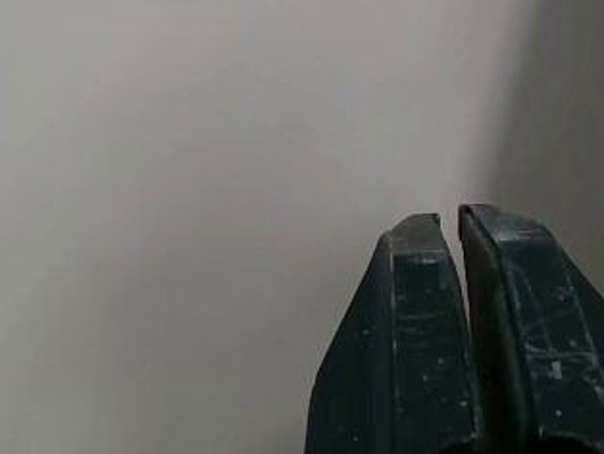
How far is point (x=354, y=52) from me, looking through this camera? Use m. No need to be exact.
Depth: 0.17 m.
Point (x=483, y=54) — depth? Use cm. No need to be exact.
I'd estimate 16 cm.
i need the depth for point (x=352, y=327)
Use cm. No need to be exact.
Around 8 cm.
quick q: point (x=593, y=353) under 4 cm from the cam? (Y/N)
N
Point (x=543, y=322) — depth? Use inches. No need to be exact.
I'd say 3 in.
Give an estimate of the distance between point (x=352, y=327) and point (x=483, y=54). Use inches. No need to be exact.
~4 in
